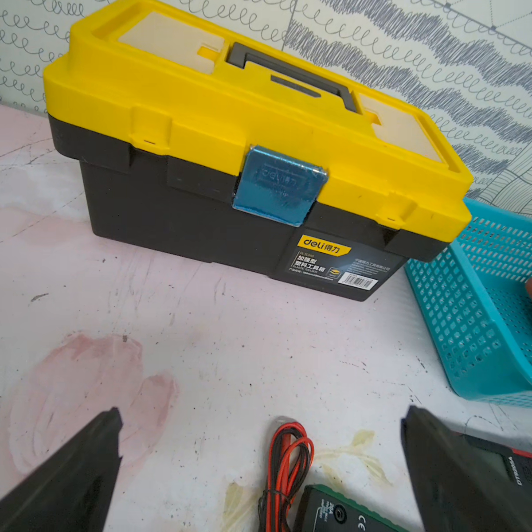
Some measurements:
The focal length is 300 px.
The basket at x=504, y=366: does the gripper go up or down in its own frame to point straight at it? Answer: down
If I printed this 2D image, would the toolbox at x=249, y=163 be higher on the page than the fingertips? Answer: yes
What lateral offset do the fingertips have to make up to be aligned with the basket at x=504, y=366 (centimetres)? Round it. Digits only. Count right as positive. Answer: +22
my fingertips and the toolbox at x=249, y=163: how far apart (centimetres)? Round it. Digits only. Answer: 18
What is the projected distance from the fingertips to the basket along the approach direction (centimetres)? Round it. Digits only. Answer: 14
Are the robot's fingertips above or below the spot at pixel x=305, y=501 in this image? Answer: above
